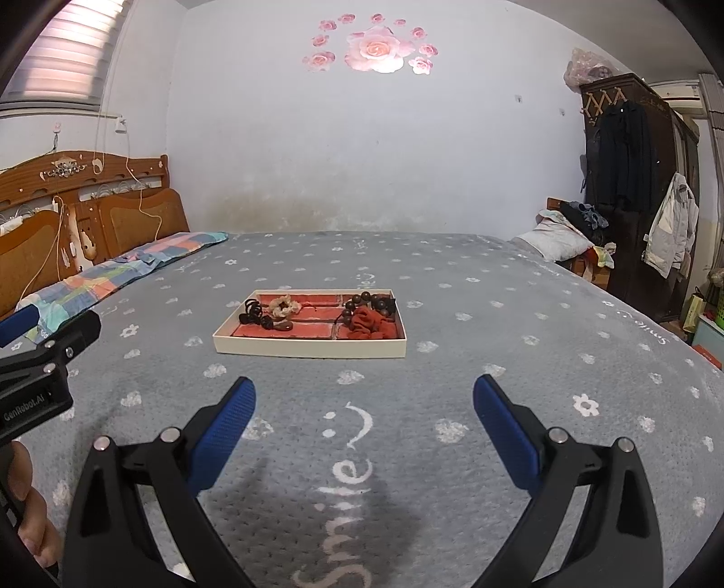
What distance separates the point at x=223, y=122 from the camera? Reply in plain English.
The z-distance from the camera to the point at x=223, y=122 is 1.40 m.
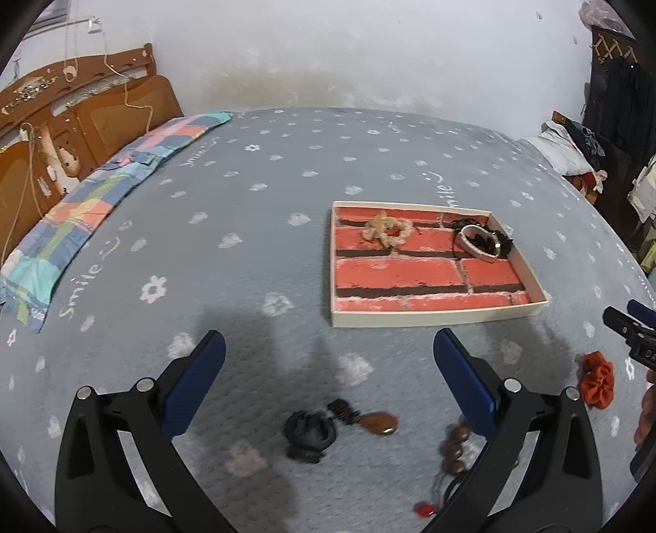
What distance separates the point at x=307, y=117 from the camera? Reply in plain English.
The z-distance from the camera to the point at x=307, y=117 is 1.04 m.
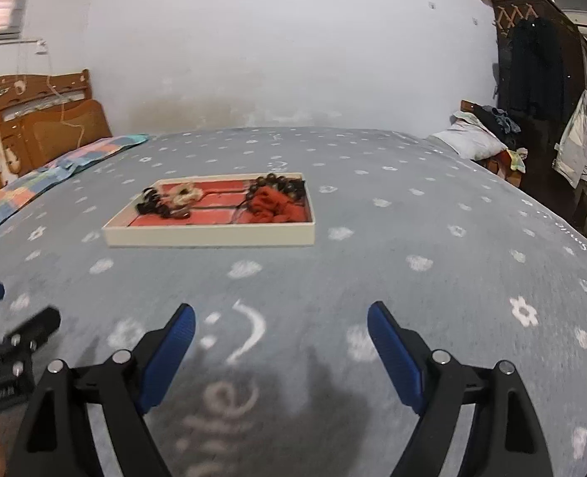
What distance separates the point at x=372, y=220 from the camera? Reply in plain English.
The z-distance from the camera to the point at x=372, y=220 is 0.41 m.
